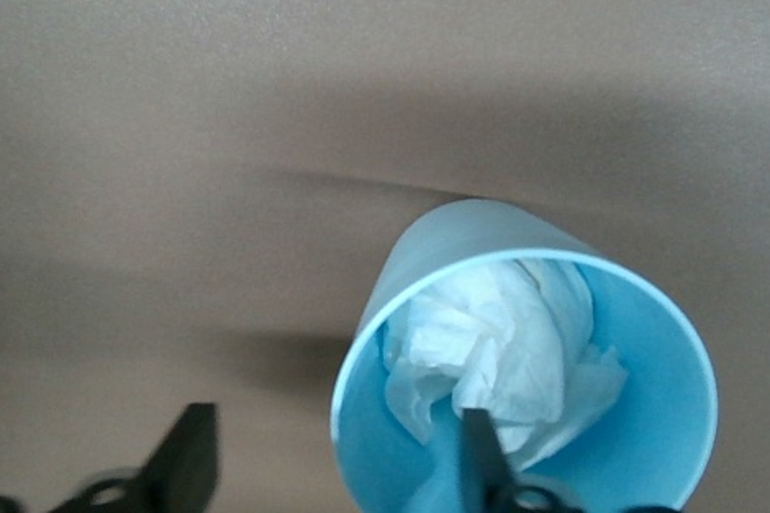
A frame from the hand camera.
Along the gripper frame's vertical axis, how far is the light-blue cup located at (643, 456) from where the gripper points? A rough figure will do. Answer in a sentence.
Answer: That's 1 cm up, gripper frame.
How much lateral travel brings the tool tip in line with the light-blue cup located at (643, 456)? A rough figure will do. Tell me briefly.
Answer: 7 cm to the right, roughly.
how far away is the light-blue cup located at (643, 456) from the camera in this shot
A rough figure will do. Answer in a sentence.
Answer: The camera is 14 cm from the light-blue cup located at (643, 456).
